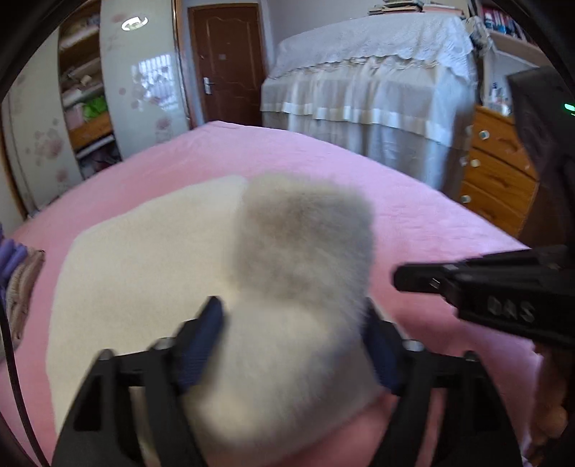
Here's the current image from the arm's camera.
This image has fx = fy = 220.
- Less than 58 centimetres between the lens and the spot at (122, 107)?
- no
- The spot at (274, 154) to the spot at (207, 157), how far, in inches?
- 8.5 inches
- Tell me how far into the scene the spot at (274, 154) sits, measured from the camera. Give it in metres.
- 0.480 metres
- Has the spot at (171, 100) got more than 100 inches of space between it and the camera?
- no
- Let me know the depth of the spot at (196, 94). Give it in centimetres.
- 194.4 centimetres
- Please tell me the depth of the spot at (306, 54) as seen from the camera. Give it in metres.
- 1.090 metres
